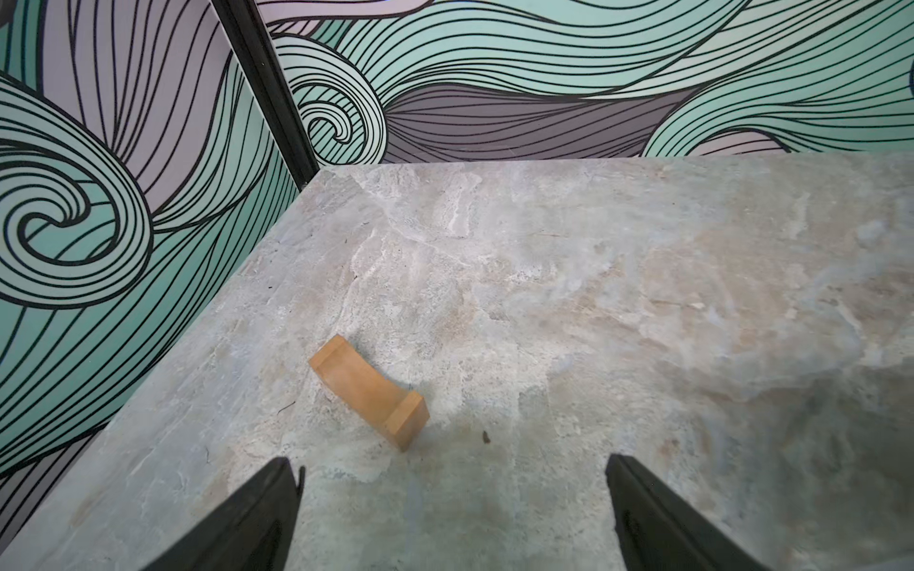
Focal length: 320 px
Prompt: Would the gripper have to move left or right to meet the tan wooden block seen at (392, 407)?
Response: I'd say left.

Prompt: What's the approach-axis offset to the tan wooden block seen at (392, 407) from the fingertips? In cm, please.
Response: 7.3 cm ahead.

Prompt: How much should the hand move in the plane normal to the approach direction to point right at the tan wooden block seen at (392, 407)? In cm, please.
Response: Go 3.4 cm left and 5.0 cm down.

